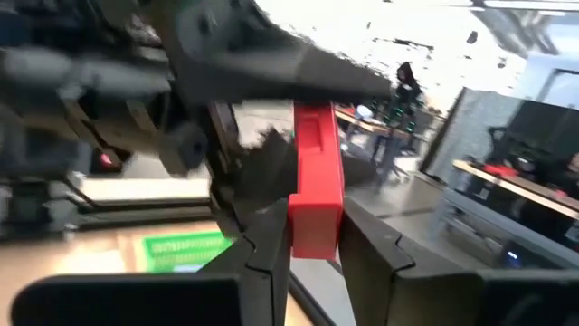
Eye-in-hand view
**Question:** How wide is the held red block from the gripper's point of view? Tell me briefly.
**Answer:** About 1.4 centimetres.

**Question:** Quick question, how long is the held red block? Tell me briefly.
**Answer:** I'd put the held red block at 5.7 centimetres.

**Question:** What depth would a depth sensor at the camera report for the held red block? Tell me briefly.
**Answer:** Depth: 8.8 centimetres.

